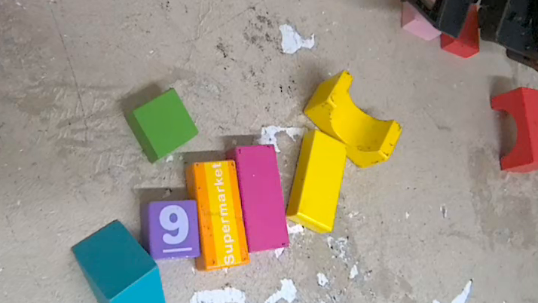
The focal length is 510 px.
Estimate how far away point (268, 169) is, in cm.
31.5
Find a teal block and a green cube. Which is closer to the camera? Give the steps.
Teal block: at (123, 273), depth: about 25.6 cm
Green cube: at (163, 126), depth: about 29.2 cm
Comparison: 25.6 < 29.2
Closer to the camera: teal block
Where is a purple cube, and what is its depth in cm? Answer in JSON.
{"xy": [172, 227], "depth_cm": 28.0}
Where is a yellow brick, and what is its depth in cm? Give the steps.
Position in the image: (323, 151)
Endpoints: (308, 228), (327, 135)
Size in pixels = sqrt((327 - 308)^2 + (228 - 135)^2) = 95 px
Real size: about 6.0 cm
Depth = focal length * real size / size in pixels = 510 * 6.0 / 95 = 32.2 cm
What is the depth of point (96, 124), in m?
0.291
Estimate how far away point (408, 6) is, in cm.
41.6
